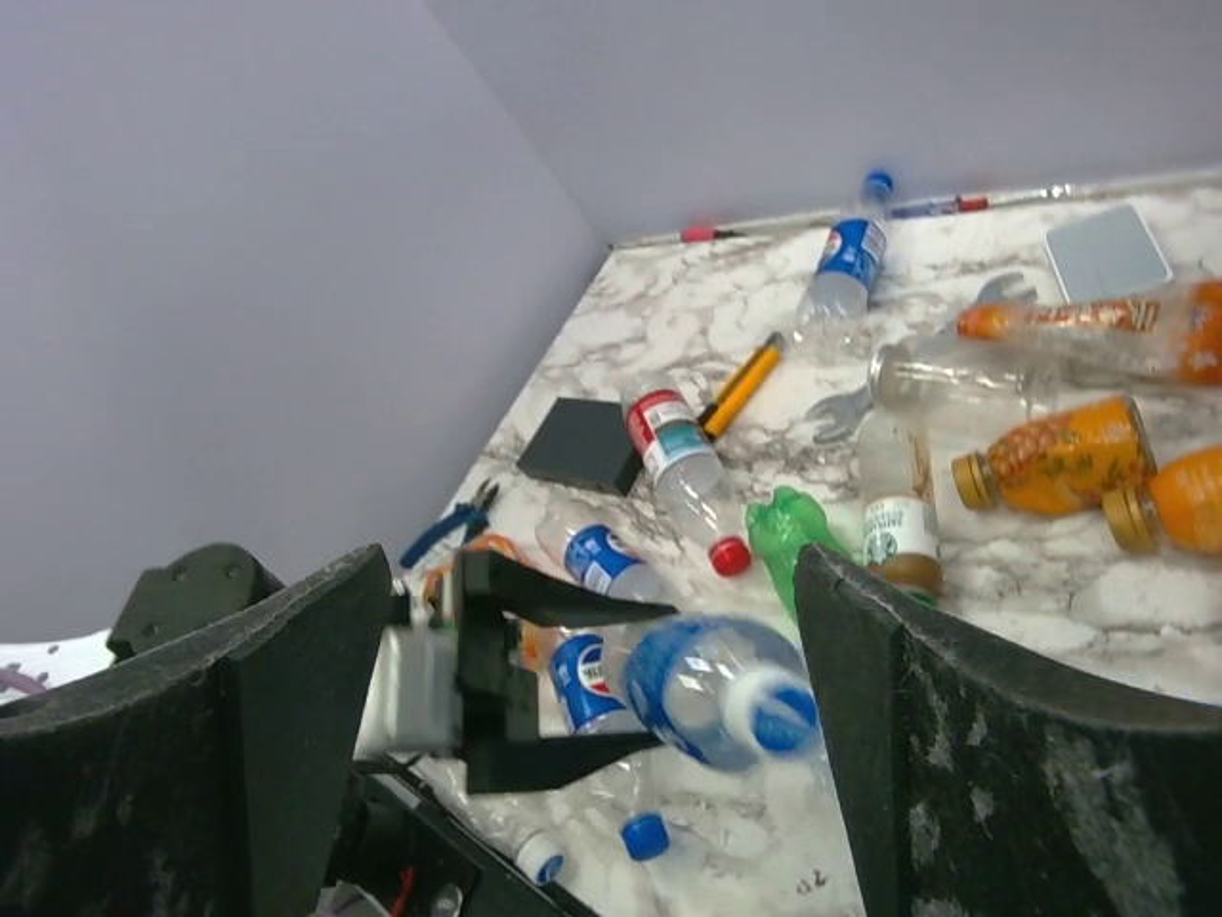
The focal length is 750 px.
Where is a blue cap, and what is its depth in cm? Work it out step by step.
Pixel: (787, 711)
Opposite edges: (784, 686), (784, 755)
Size in the image = 755 - 686 = 69 px
True size: about 2.2 cm
Distance from the camera = focal length * true size / size in the image = 750 * 2.2 / 69 = 23.9 cm
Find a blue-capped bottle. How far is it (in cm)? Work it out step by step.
Pixel: (842, 285)
Opposite edges: (823, 251), (876, 272)
Size in the image = sqrt((876 - 823)^2 + (272 - 251)^2) = 57 px
True size: about 5.4 cm
Distance from the camera = focal length * true size / size in the image = 750 * 5.4 / 57 = 71.1 cm
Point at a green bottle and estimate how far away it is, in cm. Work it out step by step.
Pixel: (787, 524)
Opposite edges: (766, 564), (827, 528)
Size in the image = sqrt((827 - 766)^2 + (564 - 528)^2) = 71 px
True size: about 5.2 cm
Distance from the camera = focal length * true size / size in the image = 750 * 5.2 / 71 = 54.9 cm
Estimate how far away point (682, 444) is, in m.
0.67
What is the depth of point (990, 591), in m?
0.51
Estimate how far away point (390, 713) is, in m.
0.25
